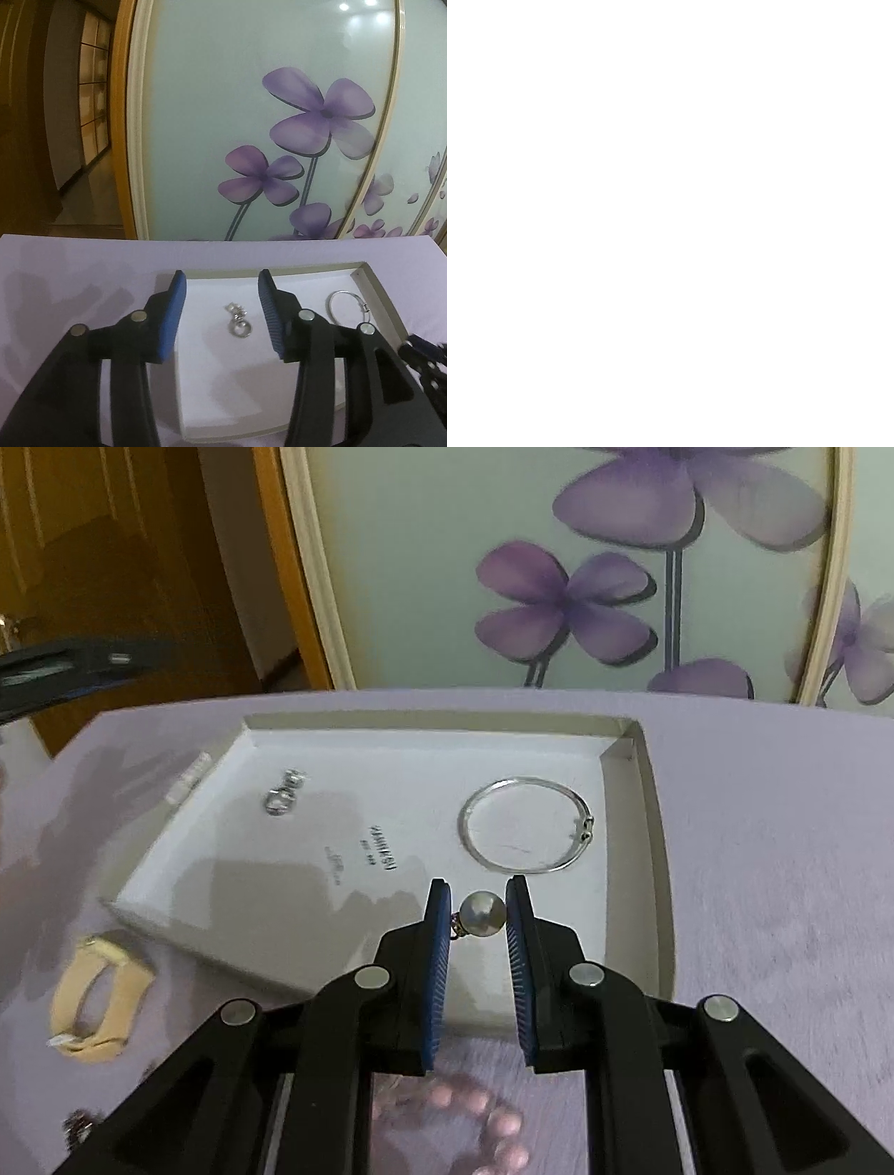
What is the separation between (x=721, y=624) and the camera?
0.528m

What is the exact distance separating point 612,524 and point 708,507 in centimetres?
14.7

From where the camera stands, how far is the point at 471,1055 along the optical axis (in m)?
0.153

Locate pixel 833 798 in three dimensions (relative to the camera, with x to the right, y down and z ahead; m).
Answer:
(0.250, -0.002, 0.204)

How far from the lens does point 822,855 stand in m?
0.179

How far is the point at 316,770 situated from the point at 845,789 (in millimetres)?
369

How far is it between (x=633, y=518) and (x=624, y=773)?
45.2cm

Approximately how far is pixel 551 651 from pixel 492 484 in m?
0.275

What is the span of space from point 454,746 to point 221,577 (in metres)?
1.793

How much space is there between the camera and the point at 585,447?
1.335 feet

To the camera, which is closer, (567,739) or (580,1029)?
(580,1029)

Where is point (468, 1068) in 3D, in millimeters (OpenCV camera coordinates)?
(7, 99, 149)

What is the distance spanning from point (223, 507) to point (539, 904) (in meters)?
2.109

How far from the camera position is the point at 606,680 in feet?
2.138

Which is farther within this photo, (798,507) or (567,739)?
(798,507)

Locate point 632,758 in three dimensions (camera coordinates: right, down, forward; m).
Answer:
(0.112, -0.031, 0.249)

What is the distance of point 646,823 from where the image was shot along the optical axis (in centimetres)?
21.6

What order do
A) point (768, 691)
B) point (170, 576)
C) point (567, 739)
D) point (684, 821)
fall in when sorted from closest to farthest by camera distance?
point (684, 821) < point (567, 739) < point (768, 691) < point (170, 576)

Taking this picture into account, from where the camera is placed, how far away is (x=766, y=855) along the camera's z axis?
0.190 m

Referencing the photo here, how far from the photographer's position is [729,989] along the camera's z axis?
0.148 m

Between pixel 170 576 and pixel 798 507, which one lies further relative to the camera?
pixel 170 576

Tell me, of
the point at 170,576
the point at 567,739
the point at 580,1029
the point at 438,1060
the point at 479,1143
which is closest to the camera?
the point at 580,1029

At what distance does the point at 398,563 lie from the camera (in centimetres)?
59.1
